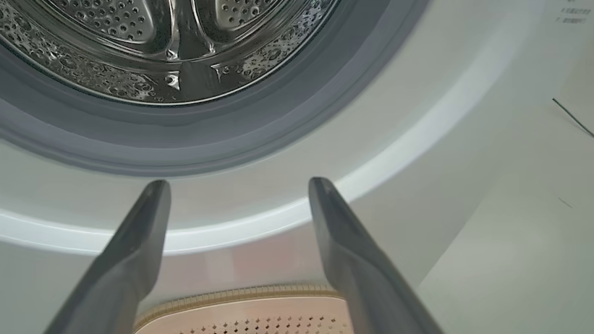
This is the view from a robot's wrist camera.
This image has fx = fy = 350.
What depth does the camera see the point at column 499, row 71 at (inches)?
9.9 inches
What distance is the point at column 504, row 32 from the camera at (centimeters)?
24.1 centimeters
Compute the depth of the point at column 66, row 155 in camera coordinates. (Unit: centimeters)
21.4 centimeters
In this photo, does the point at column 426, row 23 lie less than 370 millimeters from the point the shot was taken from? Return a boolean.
true
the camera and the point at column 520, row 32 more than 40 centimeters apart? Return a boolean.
false
